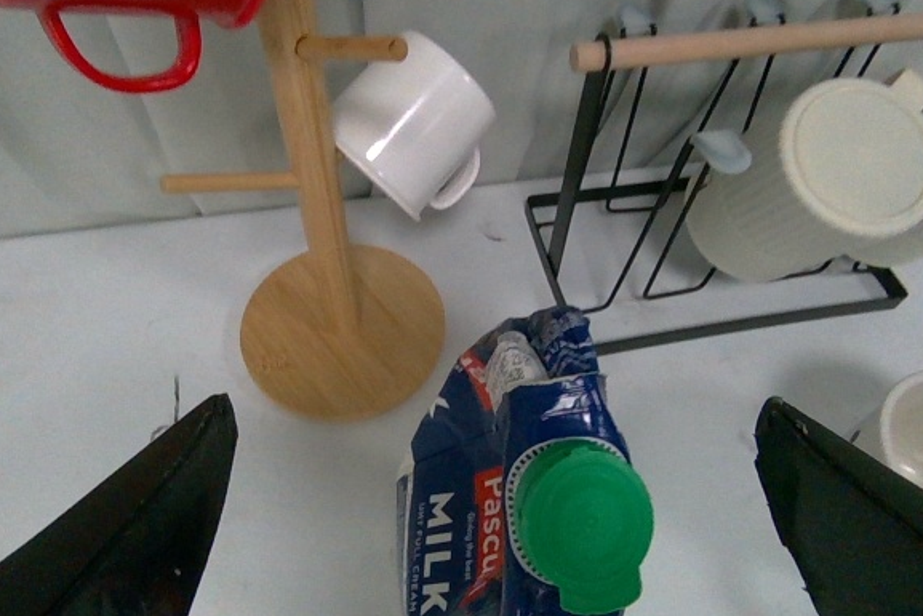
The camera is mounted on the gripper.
left or right from the gripper to the green cap @ (581, 527): right
Wrist-cam up/down from the gripper axis toward the green cap @ (581, 527): down
